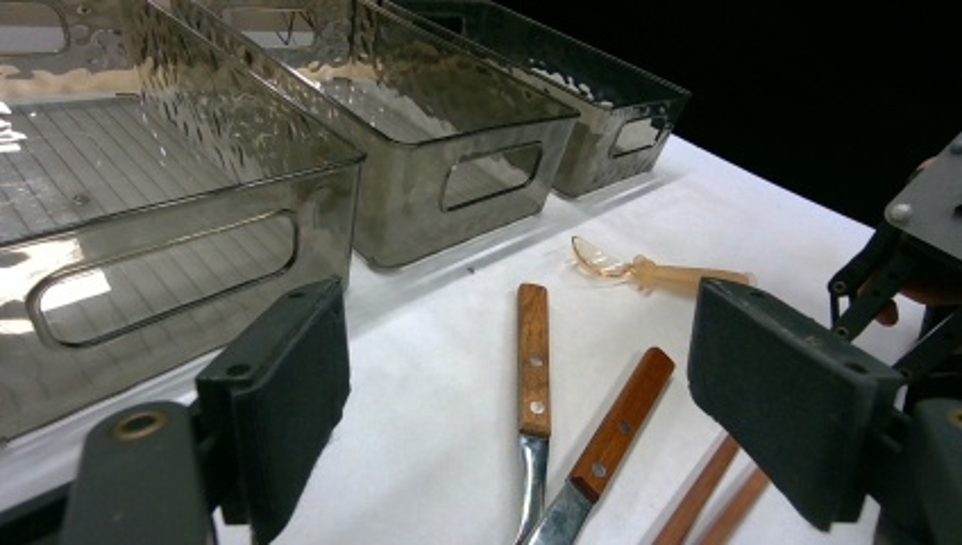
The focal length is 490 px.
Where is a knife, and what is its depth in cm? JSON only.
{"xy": [566, 514], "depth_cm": 17.7}
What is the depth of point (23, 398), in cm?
15.2
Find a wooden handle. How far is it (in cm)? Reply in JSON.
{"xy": [627, 416], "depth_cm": 21.4}
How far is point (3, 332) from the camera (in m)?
0.136
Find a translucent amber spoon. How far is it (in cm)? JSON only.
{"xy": [652, 275], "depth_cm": 31.5}
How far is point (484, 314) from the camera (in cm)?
26.2
